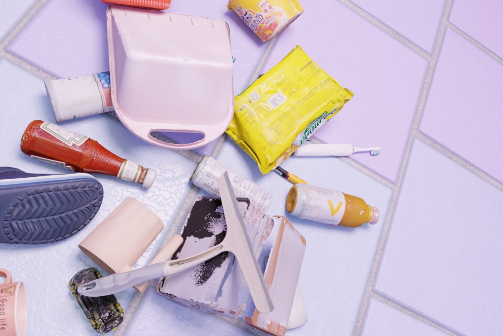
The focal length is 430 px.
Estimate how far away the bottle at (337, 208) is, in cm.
84.5
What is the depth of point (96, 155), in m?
0.67
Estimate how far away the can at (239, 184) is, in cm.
78.0
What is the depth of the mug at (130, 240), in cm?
66.9
